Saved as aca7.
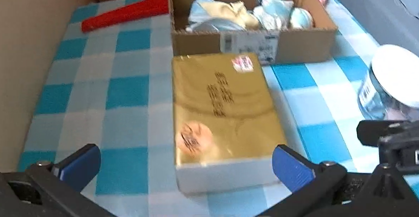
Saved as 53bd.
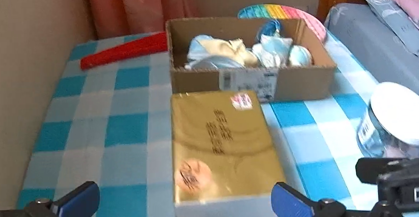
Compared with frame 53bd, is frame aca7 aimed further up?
No
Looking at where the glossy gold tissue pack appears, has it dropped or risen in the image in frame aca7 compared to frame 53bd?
Risen
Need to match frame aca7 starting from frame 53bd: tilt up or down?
Down
